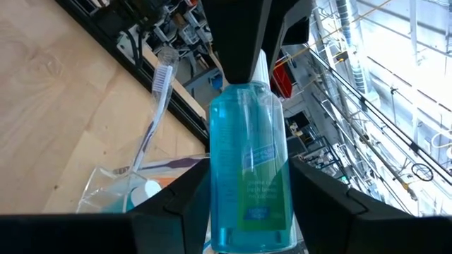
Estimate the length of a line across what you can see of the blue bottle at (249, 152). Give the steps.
Actual size ≈ 3.3 cm
Edges: (211, 156), (286, 149)
Apparent size = sqrt((286 - 211)^2 + (156 - 149)^2) = 75 px
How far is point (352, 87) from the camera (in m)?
4.560
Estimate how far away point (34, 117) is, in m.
0.252
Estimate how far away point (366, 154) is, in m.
4.752
